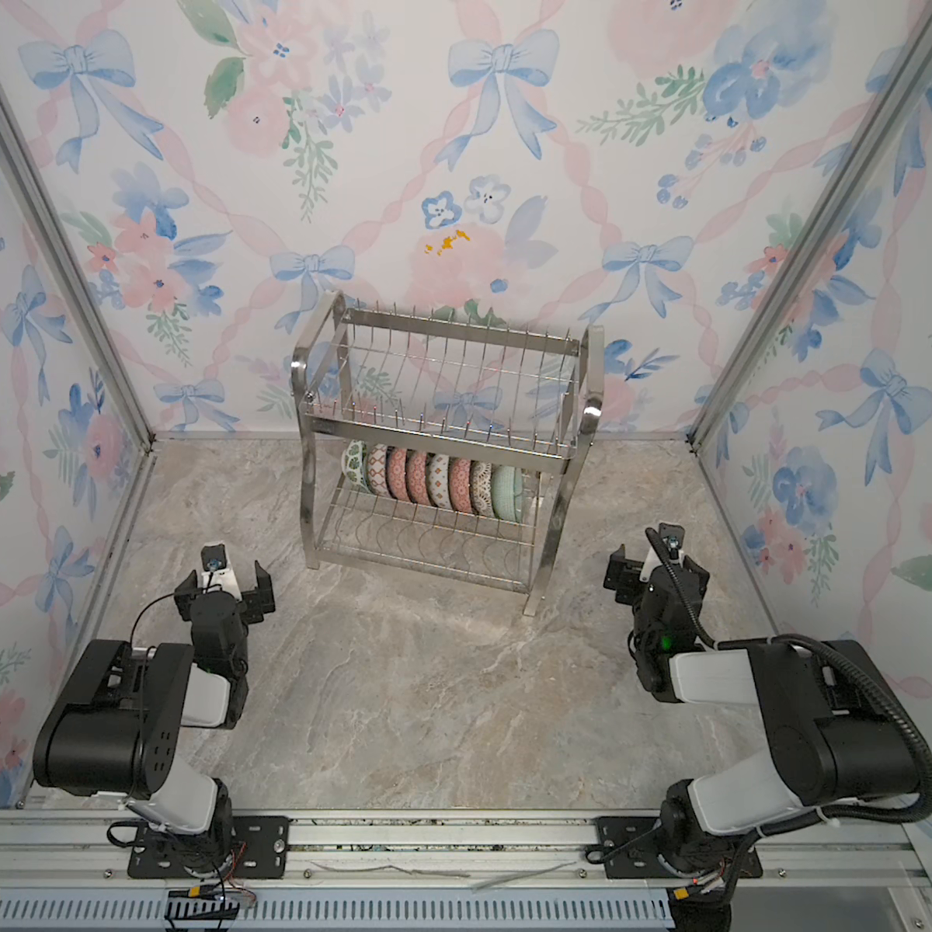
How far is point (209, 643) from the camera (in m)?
0.706
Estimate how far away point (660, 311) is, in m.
1.049
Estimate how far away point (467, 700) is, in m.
0.881
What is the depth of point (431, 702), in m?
0.881
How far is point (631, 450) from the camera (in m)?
1.214
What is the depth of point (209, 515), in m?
1.101
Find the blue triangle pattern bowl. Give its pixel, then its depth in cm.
(378, 476), 102.6 cm
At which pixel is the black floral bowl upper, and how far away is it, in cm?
(459, 477), 100.1 cm
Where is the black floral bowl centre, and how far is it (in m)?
(396, 464), 1.021 m
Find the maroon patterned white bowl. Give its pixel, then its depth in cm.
(481, 471), 100.7 cm
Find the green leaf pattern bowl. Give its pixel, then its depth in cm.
(354, 462), 102.6 cm
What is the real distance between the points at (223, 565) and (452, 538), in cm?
43.5
